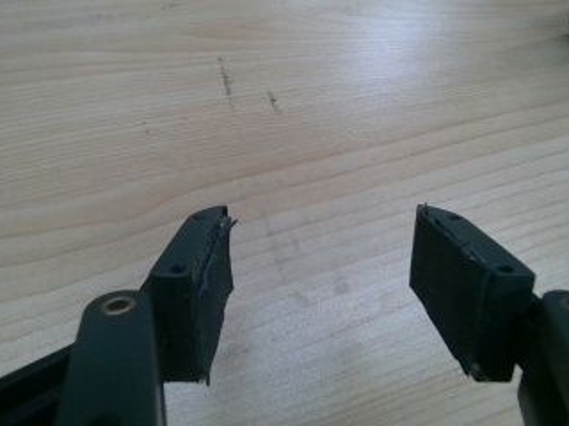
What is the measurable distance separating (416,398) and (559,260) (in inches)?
3.40

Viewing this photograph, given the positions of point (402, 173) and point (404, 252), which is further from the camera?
point (402, 173)

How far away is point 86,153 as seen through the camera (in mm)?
173

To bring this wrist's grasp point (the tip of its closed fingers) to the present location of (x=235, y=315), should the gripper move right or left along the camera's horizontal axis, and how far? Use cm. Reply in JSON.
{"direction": "left", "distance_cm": 2.6}

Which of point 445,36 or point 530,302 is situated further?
point 445,36

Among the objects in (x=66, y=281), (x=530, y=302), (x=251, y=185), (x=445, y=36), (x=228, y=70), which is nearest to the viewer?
(x=530, y=302)

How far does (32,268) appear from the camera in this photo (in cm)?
14.5

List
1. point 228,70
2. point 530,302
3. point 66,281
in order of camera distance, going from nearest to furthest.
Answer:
point 530,302, point 66,281, point 228,70

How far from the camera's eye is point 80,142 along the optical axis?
0.176 m

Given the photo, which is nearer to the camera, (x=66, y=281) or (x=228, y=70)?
(x=66, y=281)

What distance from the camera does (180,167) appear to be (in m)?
0.172

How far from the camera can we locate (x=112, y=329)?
0.061 metres

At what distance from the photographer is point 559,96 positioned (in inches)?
8.23

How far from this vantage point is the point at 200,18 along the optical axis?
8.89 inches

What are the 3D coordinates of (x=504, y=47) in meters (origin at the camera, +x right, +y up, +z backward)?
(0.130, 0.099, -0.229)

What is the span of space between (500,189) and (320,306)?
0.101 m

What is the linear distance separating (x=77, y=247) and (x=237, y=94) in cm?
10.4

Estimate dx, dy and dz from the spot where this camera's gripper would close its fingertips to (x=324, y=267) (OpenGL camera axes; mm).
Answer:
(7, -14, -38)

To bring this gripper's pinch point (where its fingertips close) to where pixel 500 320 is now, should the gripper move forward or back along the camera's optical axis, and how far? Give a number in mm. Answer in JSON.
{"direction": "back", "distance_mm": 41}

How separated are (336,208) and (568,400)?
11.6cm

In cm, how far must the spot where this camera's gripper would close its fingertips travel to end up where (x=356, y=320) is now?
4.6

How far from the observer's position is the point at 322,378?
131 millimetres

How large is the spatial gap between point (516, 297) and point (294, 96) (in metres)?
0.153

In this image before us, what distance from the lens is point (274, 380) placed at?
130mm

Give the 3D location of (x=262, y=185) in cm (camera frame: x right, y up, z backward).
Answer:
(-1.0, 1.2, -16.9)

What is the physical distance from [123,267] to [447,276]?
0.116 m

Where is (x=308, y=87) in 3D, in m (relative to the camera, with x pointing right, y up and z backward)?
(0.012, 0.066, -0.202)
